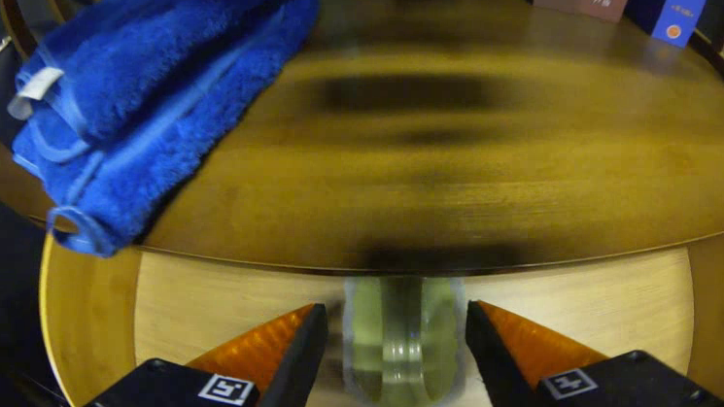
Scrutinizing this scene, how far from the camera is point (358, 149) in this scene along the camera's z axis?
0.12 metres

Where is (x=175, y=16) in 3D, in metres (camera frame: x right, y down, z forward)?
(-0.085, -0.089, 0.097)

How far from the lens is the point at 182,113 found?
116mm

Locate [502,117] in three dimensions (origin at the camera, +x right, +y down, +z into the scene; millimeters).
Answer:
(57, -40, 115)

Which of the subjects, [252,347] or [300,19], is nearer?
[252,347]

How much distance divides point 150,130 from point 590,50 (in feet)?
0.76

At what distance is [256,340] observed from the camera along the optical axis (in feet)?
0.32

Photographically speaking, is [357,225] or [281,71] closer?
[357,225]

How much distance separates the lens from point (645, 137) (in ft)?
0.32

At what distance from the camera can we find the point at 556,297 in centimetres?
10.5

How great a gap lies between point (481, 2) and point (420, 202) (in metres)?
0.17

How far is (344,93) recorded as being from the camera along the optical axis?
0.13m

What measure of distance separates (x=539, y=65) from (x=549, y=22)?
0.06 meters

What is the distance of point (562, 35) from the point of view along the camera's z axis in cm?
13.6

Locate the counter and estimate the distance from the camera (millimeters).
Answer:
(465, 149), 111 millimeters

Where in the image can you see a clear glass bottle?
(402, 343)

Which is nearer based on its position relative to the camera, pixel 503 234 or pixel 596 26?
pixel 503 234

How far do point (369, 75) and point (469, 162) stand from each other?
0.07 metres

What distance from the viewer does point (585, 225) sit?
0.293 ft

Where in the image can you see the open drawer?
(193, 294)
